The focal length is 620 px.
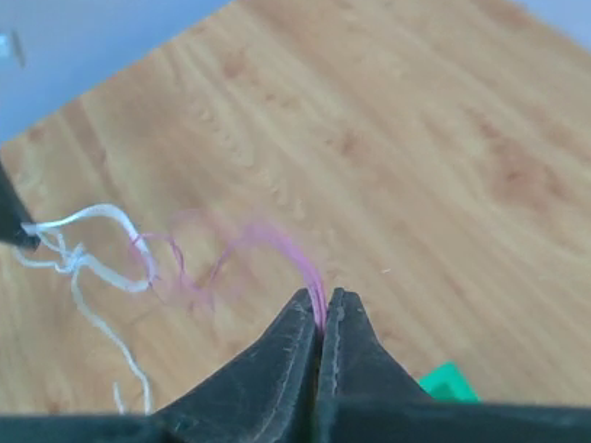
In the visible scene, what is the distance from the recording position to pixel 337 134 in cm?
61.4

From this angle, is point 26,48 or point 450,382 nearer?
point 450,382

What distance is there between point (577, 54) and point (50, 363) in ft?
1.863

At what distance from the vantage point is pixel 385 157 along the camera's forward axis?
58.4 cm

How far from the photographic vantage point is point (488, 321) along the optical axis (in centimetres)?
47.3

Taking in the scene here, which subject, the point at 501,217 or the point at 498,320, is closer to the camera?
the point at 498,320

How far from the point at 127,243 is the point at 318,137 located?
0.212m

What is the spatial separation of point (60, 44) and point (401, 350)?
537mm

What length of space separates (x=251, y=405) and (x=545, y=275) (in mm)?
449

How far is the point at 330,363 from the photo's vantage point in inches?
3.73

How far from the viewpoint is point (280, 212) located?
58.2cm

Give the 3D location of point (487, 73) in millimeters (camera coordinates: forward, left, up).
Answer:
(605, -190, 146)

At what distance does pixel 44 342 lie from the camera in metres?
0.578

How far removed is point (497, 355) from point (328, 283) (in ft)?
0.493

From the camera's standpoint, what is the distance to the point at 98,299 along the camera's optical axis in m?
0.586

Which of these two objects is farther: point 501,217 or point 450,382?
point 501,217

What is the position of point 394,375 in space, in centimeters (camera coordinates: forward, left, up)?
(9.0, -1.5, -2.3)

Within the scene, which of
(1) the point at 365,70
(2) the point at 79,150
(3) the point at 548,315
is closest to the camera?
(3) the point at 548,315

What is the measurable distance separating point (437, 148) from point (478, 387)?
227 millimetres

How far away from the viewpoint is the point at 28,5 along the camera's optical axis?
700 mm

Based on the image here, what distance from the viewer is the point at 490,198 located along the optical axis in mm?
530

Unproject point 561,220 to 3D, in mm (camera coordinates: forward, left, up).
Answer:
(500, -220, 1)

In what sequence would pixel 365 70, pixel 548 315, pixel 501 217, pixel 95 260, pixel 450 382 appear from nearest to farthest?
1. pixel 450 382
2. pixel 548 315
3. pixel 501 217
4. pixel 95 260
5. pixel 365 70
